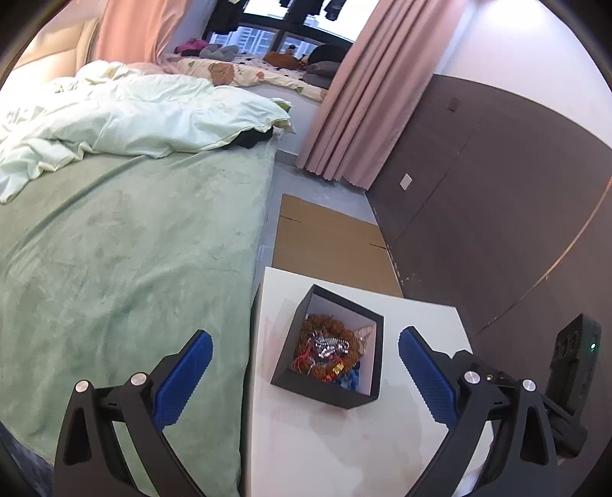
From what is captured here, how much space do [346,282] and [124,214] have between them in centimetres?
94.7

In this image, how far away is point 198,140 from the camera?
19.87 inches

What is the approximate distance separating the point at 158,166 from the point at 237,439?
0.55 m

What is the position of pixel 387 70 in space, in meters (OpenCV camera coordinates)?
(0.535, -1.252, 1.080)

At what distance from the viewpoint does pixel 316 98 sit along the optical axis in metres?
1.35

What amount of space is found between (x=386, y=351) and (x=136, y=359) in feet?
1.12

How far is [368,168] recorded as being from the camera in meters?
1.66

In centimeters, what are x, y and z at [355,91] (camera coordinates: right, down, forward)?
(32.5, -110.3, 120.4)

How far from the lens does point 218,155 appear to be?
55.4cm

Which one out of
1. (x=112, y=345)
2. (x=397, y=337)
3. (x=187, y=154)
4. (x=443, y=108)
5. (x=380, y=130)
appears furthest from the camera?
(x=380, y=130)

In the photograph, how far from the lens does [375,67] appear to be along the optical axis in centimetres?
107.3

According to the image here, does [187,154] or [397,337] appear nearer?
[397,337]

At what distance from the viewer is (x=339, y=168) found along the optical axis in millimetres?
1637

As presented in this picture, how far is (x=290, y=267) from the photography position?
1028mm

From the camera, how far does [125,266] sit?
0.25m

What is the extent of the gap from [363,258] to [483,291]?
2.226 feet

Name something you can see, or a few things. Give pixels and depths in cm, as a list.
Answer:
- dark wall (478, 199): 80.2 cm
- white table (413, 317): 40.6 cm
- bed (126, 268): 25.3 cm
- black box (328, 392): 21.9 cm

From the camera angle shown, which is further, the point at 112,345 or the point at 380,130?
the point at 380,130
